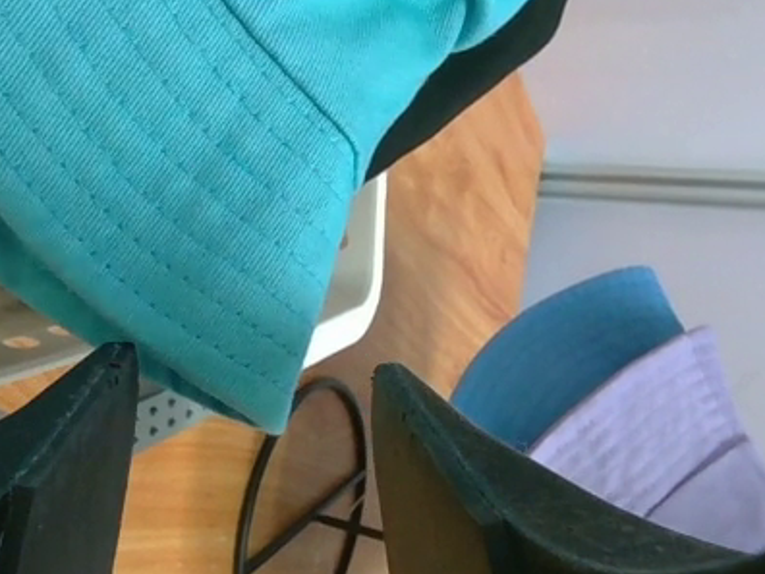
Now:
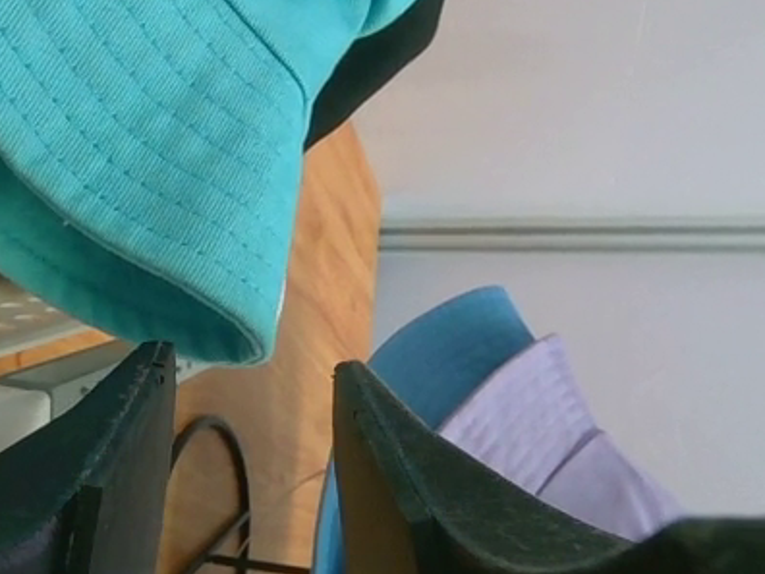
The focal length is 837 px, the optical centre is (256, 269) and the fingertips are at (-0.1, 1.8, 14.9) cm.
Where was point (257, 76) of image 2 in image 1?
[295, 134]
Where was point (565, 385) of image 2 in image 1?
[707, 386]
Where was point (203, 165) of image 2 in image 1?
[219, 236]
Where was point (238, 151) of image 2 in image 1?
[260, 221]
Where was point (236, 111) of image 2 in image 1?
[265, 175]
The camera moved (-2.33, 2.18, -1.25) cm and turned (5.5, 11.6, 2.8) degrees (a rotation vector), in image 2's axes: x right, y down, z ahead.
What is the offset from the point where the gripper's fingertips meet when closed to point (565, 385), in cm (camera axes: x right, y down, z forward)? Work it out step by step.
In image 1: (707, 386)
Lens distortion: small
With the camera's turn undone = (707, 386) rotated by (-5.5, -11.6, -2.8) degrees = (519, 439)
Parallax in y = 439 - 385 = 54 px
Pixels from centre = 439 - 269 = 170 px
Depth = (focal length * move down - pixels from centre * move ahead) / parallax = (837 * 2.18 - 170 * (-1.25)) / 54 = (1824.66 - (-212.5)) / 54 = 2037.16 / 54 = 37.7 cm
Right of the camera = (x - centre x) * depth / focal length = (565 - 256) * 37.7 / 837 = 13.9 cm
Down from the camera = (y - centre y) * depth / focal length = (385 - 269) * 37.7 / 837 = 5.2 cm
From the fingertips = (right, down, depth) - fingertips = (13.9, 5.2, 37.7) - (-0.1, 1.8, 14.9) = (14.0, 3.4, 22.8) cm
Between the fingers? no
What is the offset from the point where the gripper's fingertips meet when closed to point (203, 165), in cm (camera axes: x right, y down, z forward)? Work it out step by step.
In image 1: (219, 236)
Lens distortion: small
With the camera's turn undone = (219, 236) rotated by (-5.5, -11.6, -2.8) degrees = (45, 323)
Parallax in x = 45 - 203 = -158 px
Pixels from centre = 45 - 256 = -211 px
Depth = (focal length * move right - pixels from centre * move ahead) / parallax = (837 * (-2.33) - (-211) * (-1.25)) / (-158) = (-1950.21 - 263.75) / (-158) = -2213.96 / (-158) = 14.0 cm
Right of the camera = (x - centre x) * depth / focal length = (203 - 256) * 14.0 / 837 = -0.9 cm
Down from the camera = (y - centre y) * depth / focal length = (165 - 269) * 14.0 / 837 = -1.7 cm
From the fingertips = (right, down, depth) - fingertips = (-0.9, -1.7, 14.0) - (-0.1, 1.8, 14.9) = (-0.8, -3.5, -0.9) cm
Between the fingers? no
